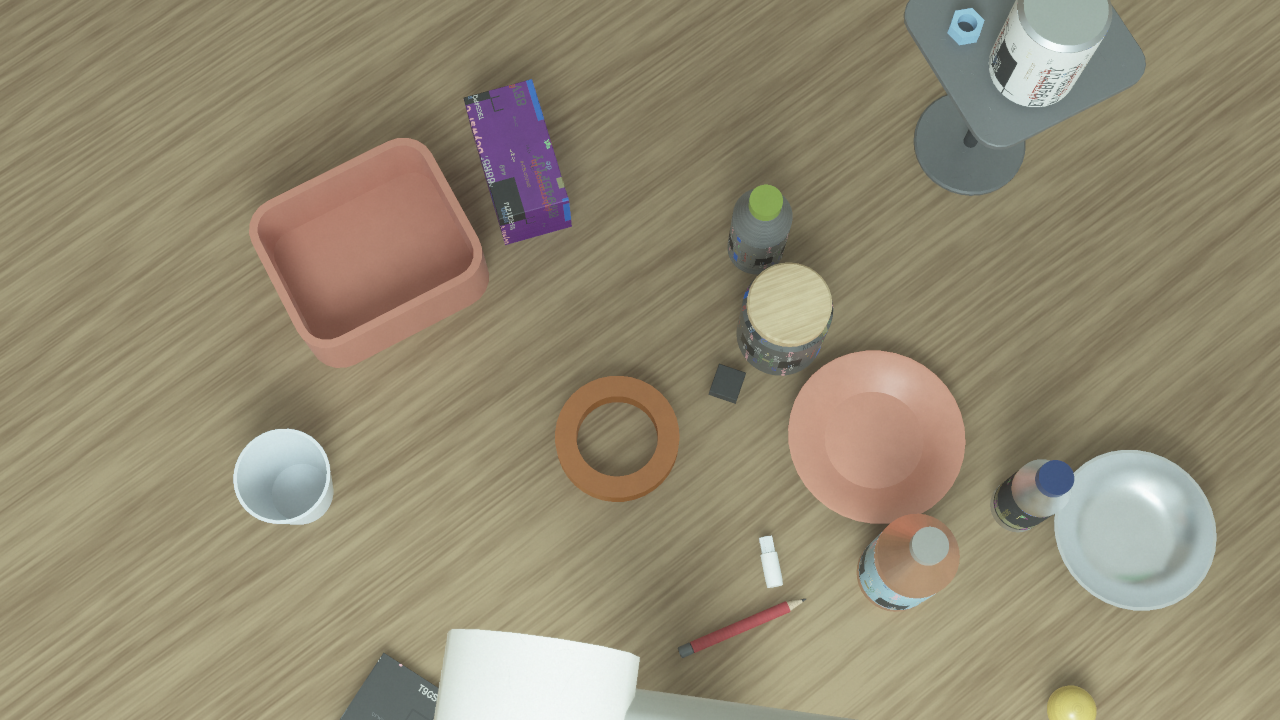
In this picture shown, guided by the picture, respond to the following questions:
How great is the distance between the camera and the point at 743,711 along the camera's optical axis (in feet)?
2.573

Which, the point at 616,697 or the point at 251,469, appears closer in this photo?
the point at 616,697

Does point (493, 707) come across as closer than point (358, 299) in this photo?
Yes

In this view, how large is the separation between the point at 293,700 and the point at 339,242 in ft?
1.428

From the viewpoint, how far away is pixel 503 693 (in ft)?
2.366

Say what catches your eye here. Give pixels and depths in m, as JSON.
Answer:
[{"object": "pen", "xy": [738, 627], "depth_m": 1.415}]

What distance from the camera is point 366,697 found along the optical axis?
139.5cm

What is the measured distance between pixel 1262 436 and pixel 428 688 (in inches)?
31.93

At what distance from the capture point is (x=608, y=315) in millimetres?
1502

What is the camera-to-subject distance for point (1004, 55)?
4.159 feet

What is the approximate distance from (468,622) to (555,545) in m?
0.105

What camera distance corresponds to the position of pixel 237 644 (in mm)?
1420

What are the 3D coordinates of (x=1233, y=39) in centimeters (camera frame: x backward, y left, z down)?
(-158.1, -60.0, -32.4)

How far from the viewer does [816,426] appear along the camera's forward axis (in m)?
1.466

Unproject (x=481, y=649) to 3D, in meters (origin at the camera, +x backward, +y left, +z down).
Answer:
(-0.733, 0.074, 0.136)

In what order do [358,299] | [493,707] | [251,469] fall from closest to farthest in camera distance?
1. [493,707]
2. [251,469]
3. [358,299]

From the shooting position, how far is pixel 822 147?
5.081 feet

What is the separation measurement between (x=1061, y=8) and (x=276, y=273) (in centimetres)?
72.5
